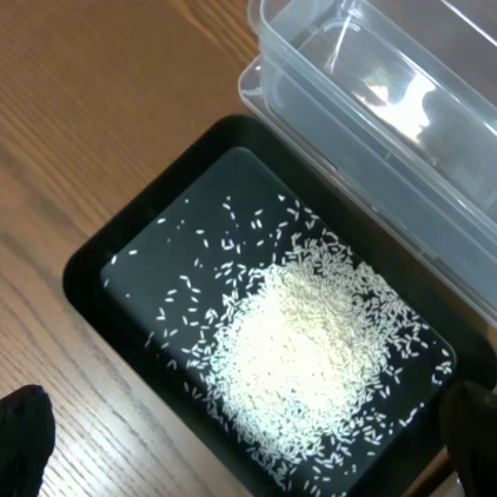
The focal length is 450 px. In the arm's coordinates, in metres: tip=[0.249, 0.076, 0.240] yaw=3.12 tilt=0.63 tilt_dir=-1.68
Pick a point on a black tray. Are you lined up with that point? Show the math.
Black tray: at (239, 131)
Going straight down, the gripper lands at: (222, 349)
Offset right in the picture ≈ 0.010 m
Offset up in the picture ≈ 0.170 m
Picture right, in the arm's axes = (cos(yaw), sin(yaw)) = (cos(3.12), sin(3.12)) = (-1.000, 0.022)
Picture up, in the arm's axes = (-sin(yaw), cos(yaw)) = (-0.022, -1.000)
Move = offset right × picture right + offset up × picture up = 0.010 × (-1.000, 0.022) + 0.170 × (-0.022, -1.000) = (-0.014, -0.170) m
Goal = tip + move = (0.249, 0.076) + (-0.014, -0.170) = (0.235, -0.094) m
Length of the move = √((-0.014)² + (-0.170)²) = 0.171 m
Lined up (within 0.02 m)? 0.171 ≥ 0.02, so no
